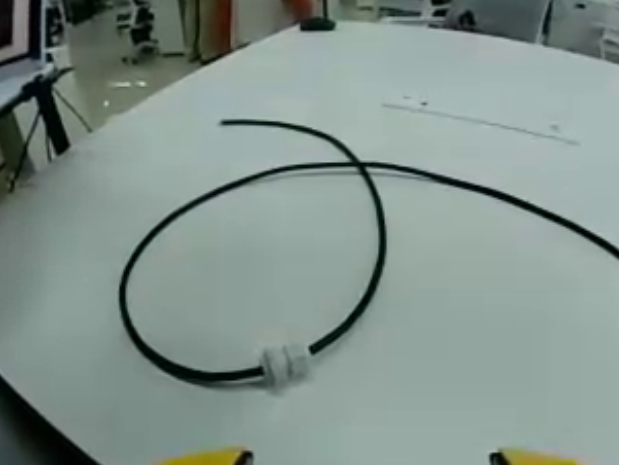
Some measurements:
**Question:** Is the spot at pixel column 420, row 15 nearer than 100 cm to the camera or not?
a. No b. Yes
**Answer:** a

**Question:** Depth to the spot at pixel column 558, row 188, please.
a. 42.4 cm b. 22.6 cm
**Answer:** a

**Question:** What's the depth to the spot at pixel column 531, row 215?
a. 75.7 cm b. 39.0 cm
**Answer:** b

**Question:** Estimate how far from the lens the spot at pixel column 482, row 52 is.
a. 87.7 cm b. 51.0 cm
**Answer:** a

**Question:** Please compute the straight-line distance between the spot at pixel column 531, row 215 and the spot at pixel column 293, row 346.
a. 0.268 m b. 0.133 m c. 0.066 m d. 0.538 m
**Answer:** a

